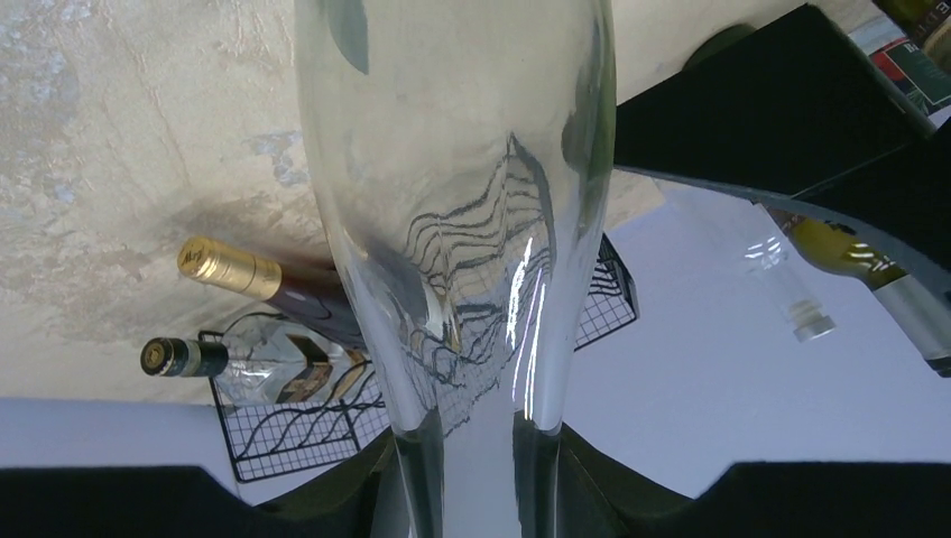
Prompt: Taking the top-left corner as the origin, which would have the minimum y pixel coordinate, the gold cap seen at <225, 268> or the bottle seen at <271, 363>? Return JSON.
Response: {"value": "the gold cap"}

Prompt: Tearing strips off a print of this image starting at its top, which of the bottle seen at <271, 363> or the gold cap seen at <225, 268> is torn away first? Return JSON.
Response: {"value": "the gold cap"}

